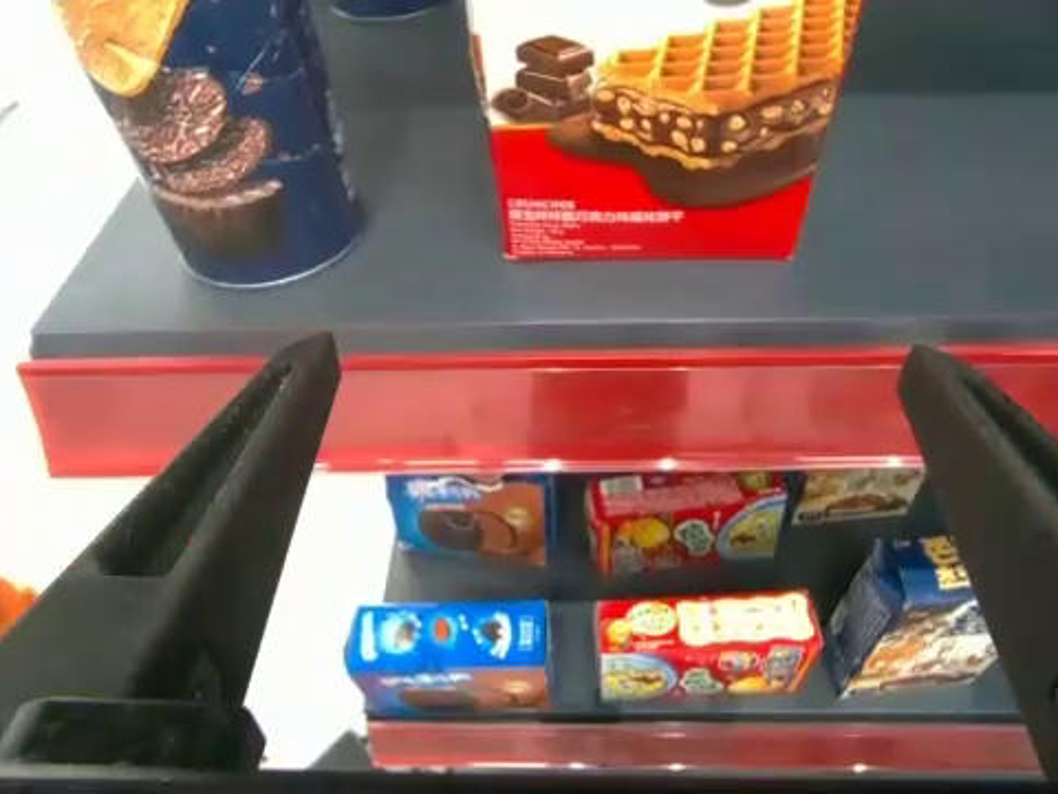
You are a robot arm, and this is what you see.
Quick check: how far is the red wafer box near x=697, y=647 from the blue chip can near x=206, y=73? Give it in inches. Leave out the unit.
17.3
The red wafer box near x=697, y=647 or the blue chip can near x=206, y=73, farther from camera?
red wafer box
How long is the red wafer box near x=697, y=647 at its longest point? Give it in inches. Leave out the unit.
6.0
